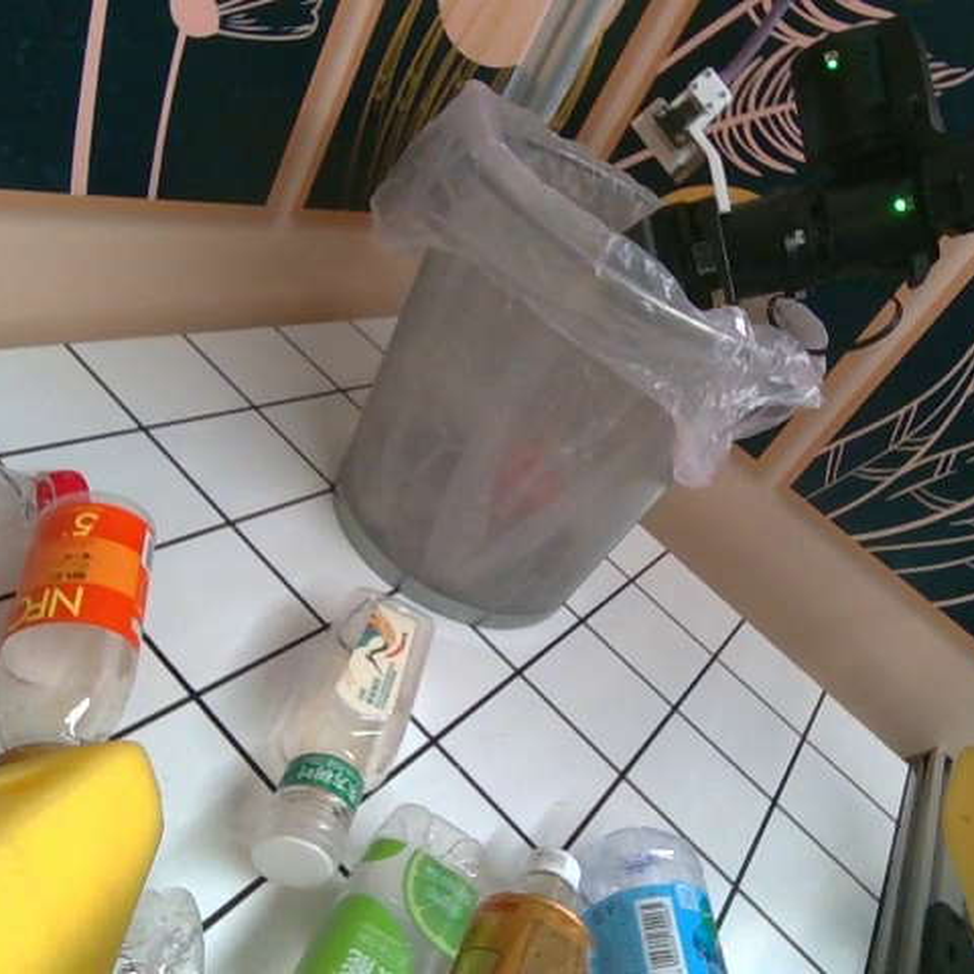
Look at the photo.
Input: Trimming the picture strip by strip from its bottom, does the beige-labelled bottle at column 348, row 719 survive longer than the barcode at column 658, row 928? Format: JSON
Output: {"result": "yes"}
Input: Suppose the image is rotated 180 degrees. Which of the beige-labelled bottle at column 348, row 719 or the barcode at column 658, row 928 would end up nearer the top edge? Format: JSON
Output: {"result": "the barcode"}
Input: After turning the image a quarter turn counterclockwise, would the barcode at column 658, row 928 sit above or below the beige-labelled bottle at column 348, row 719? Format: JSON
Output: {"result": "above"}
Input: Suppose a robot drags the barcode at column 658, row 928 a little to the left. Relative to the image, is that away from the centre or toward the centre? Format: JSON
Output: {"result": "toward the centre"}
